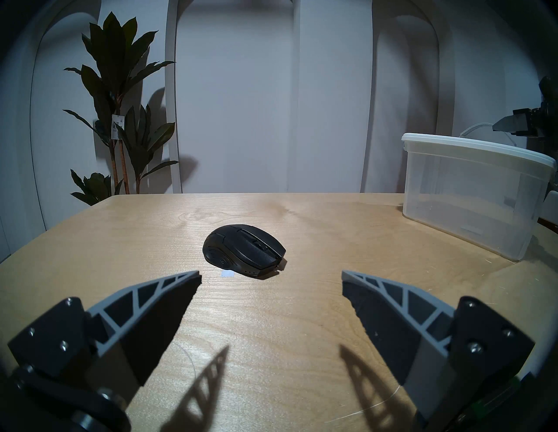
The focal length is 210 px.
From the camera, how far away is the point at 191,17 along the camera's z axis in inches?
45.45

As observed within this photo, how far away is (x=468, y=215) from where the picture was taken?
0.307 m

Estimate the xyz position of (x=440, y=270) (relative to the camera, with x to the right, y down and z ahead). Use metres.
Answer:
(0.210, 0.071, 0.243)

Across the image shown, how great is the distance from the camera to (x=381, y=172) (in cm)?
170.0

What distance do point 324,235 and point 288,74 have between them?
1.412m

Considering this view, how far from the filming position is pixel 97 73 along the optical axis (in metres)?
1.002

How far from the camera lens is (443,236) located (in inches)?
13.43

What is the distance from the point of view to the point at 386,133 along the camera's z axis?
1.595m

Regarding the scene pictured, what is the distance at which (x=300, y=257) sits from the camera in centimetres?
27.6

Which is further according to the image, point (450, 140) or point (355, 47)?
point (355, 47)

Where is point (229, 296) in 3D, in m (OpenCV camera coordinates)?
(-0.045, 0.080, 0.204)

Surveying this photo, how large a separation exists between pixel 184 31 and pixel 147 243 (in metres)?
1.586

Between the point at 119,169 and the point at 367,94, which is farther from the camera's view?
the point at 367,94

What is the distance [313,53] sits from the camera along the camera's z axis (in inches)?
46.74

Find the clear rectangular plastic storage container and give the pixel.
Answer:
(471, 196)

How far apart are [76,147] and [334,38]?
76.16 inches

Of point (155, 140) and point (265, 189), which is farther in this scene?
point (265, 189)

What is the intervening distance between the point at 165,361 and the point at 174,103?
1.556 meters
